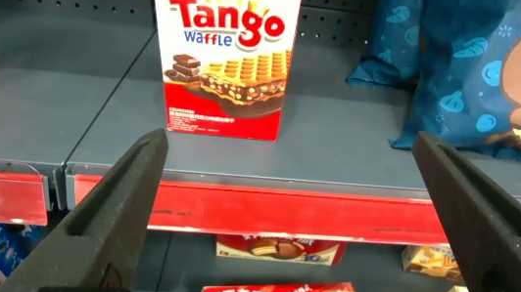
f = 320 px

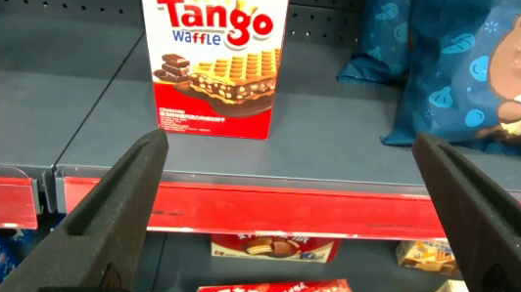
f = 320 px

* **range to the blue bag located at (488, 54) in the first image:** 27.3 centimetres.
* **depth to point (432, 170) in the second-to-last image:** 10.9 centimetres.
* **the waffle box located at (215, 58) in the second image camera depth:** 26.9 centimetres.
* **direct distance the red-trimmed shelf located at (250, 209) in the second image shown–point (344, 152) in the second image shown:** 10.8 centimetres.
